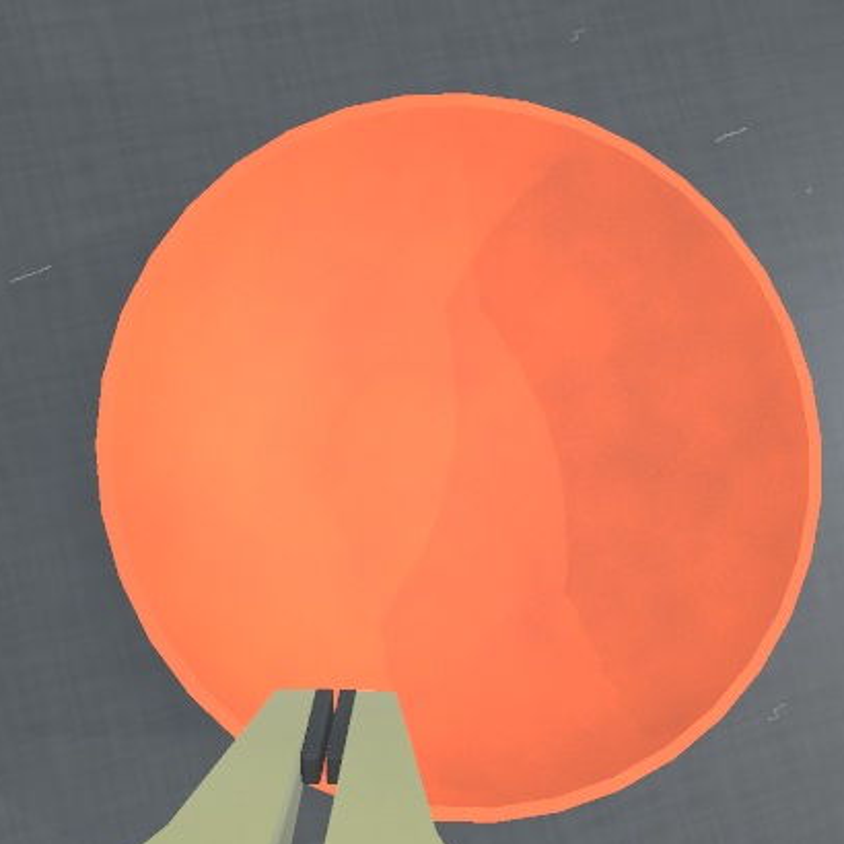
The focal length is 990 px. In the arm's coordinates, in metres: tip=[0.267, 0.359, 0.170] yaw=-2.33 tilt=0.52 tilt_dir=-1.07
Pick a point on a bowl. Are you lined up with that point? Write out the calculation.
Bowl: pixel (464, 445)
Going straight down, the gripper lands at: (312, 664)
Error right in the image ≈ 0.038 m
Error up in the image ≈ 0.057 m
Image right, in the arm's axes = (cos(yaw), sin(yaw)) = (cos(-2.33), sin(-2.33)) = (-0.688, -0.725)
Image up, in the arm's axes = (-sin(yaw), cos(yaw)) = (0.725, -0.688)
Move = error right × image right + error up × image up = 0.038 × (-0.688, -0.725) + 0.057 × (0.725, -0.688) = (0.015, -0.067) m
Goal = tip + move = (0.267, 0.359) + (0.015, -0.067) = (0.282, 0.292) m
Length of the move = √(0.015² + (-0.067)²) = 0.069 m
Lined up (within 0.02 m)? 0.069 ≥ 0.02, so no
